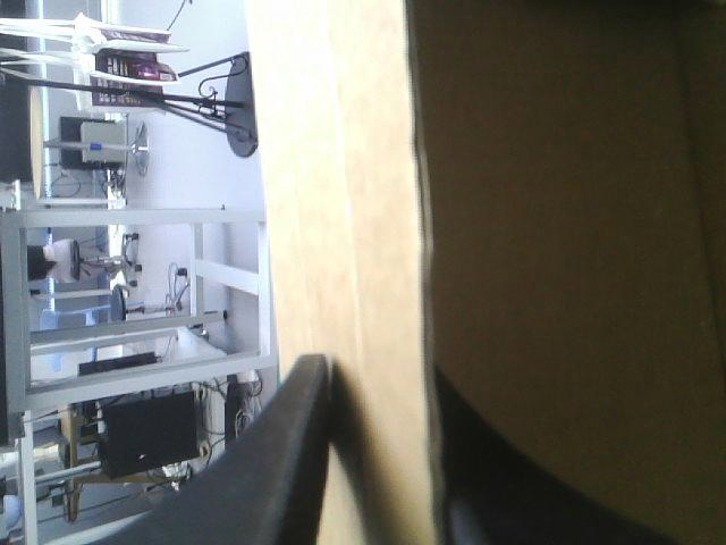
Looking at pixel [123, 437] and pixel [455, 407], the camera sits closer to pixel [455, 407].
In the real scene, pixel [478, 508] and pixel [55, 505] are separated by 337 centimetres, point to point.
Along the camera's viewing axis, pixel [55, 505] is 280 centimetres out.
The range from the camera to pixel [416, 449] is 8 centimetres.
The estimated depth of pixel [149, 383] from the camera is 188 centimetres.
A string stretched from pixel [48, 266] to pixel [149, 383] would measure 230 centimetres.
